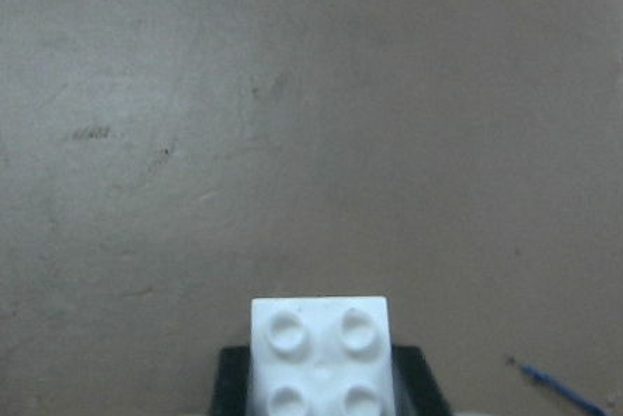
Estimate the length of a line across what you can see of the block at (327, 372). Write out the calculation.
Real size ~ 3.0 cm
Edge pixels: (252, 374), (390, 371)
Size in pixels = sqrt((390 - 252)**2 + (374 - 371)**2) = 138 px
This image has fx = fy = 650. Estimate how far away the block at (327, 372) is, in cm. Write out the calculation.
Depth = focal length * real size / size in pixels = 650 * 3.0 / 138 = 14.1 cm
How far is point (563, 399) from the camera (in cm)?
15.9
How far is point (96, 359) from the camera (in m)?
0.167
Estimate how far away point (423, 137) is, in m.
0.191
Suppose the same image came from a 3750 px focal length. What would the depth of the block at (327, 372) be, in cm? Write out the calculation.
Depth = focal length * real size / size in pixels = 3750 * 3.0 / 138 = 81.5 cm
